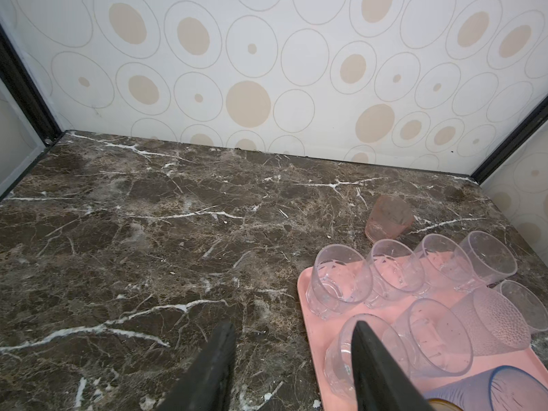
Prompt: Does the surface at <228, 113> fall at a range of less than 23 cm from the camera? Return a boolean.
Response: false

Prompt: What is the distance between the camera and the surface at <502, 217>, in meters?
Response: 0.584

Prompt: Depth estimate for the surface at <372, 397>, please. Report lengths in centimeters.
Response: 7.2

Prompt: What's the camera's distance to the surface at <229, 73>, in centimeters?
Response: 50.9

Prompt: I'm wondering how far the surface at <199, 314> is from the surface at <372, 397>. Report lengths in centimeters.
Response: 31.6

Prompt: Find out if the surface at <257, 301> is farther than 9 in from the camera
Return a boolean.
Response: true

